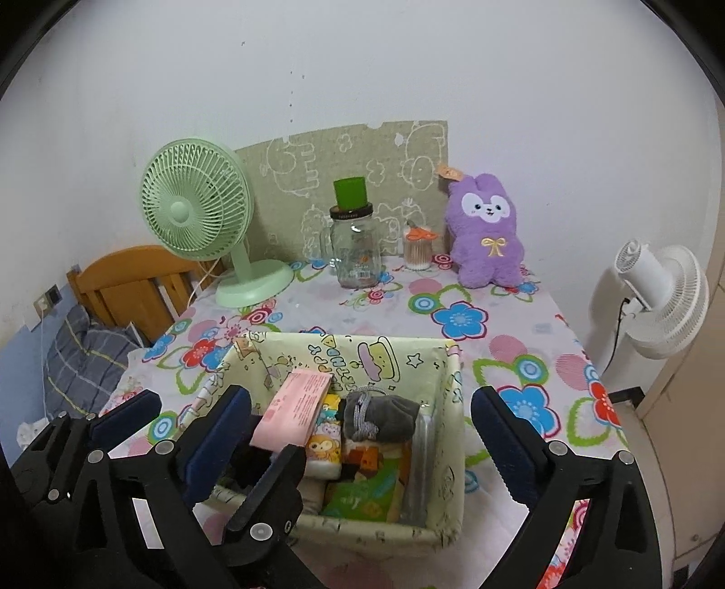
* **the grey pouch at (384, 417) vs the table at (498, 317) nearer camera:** the grey pouch
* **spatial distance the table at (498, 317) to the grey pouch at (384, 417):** 27 centimetres
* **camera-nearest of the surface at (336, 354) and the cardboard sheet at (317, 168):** the surface at (336, 354)
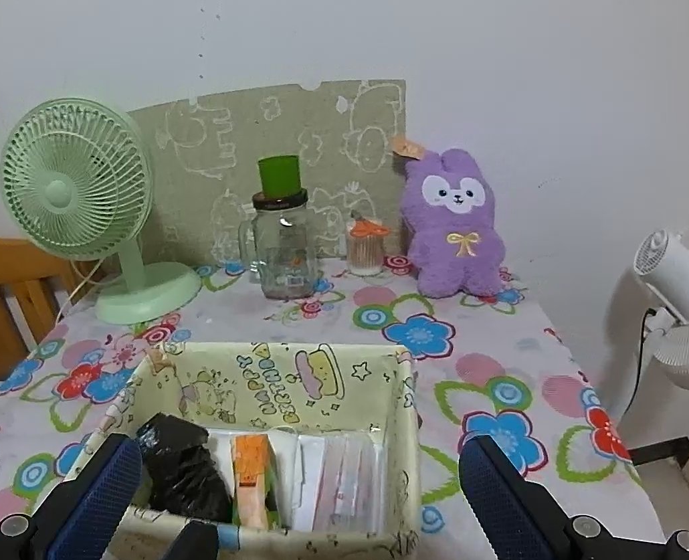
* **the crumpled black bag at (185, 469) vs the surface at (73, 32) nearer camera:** the crumpled black bag at (185, 469)
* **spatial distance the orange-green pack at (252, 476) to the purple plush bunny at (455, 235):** 41 centimetres
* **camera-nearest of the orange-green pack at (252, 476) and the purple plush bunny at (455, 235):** the orange-green pack
